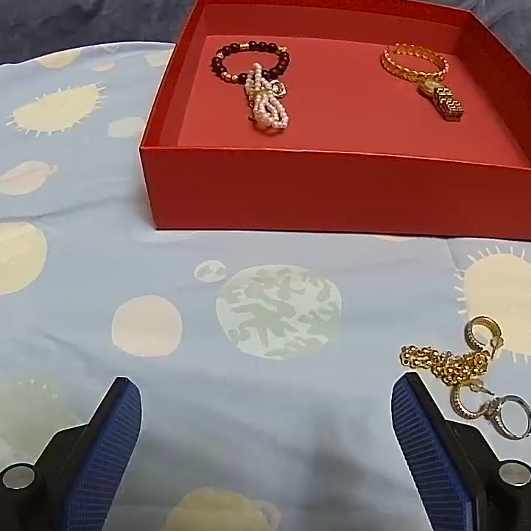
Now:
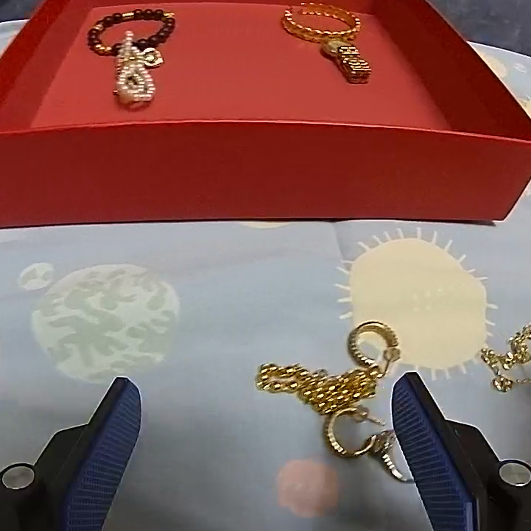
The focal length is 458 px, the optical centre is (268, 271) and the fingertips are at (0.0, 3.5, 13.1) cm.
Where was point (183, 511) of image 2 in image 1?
[351, 458]
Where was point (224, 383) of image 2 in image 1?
[373, 359]
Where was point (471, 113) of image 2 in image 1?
out of view
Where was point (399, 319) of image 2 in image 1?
[501, 315]
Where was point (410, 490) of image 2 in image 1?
[518, 446]
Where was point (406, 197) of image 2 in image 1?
[499, 220]
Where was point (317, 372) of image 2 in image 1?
[444, 353]
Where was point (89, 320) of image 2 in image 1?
[268, 308]
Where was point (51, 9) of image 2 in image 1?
[187, 36]
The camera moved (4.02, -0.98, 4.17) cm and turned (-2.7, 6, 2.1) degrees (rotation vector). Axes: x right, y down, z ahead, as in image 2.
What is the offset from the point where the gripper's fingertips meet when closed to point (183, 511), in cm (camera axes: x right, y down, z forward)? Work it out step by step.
Match in image 1: (351, 458)
Lens distortion: too large to triangulate
Estimated depth ≈ 11.8 cm
Right of the camera ≈ -2.5 cm
Down from the camera ≈ 7.0 cm
Offset = (right, down, depth) - fingertips = (-2.5, 7.0, 11.8) - (0.0, 3.5, 13.1) = (-2.5, 3.5, -1.3) cm
Would closing now pinch that exact spot? no
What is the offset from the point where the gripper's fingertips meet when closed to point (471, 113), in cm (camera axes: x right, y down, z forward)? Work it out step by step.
Match in image 1: out of view, so can't triangulate
Estimated depth ≈ 21.8 cm
Right of the camera ≈ 10.9 cm
Down from the camera ≈ -8.4 cm
Offset = (right, down, depth) - fingertips = (10.9, -8.4, 21.8) - (0.0, 3.5, 13.1) = (10.9, -11.9, 8.7) cm
Would closing now pinch that exact spot? no
